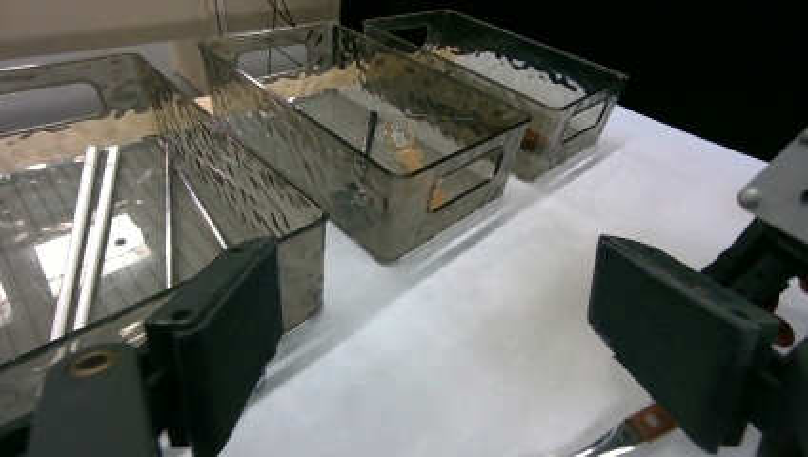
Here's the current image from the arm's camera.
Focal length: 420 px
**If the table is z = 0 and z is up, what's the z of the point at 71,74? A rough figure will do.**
~69 mm

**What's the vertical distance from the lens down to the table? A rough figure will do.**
~212 mm

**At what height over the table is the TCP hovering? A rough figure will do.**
~134 mm

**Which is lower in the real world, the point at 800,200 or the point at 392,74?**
the point at 392,74

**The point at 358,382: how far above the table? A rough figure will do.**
~0 mm

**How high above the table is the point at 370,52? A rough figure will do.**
~65 mm

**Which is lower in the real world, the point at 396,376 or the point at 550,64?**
the point at 396,376

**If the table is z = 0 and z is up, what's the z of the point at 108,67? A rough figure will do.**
~69 mm

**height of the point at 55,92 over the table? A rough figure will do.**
~54 mm

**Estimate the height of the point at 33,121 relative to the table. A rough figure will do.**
~35 mm

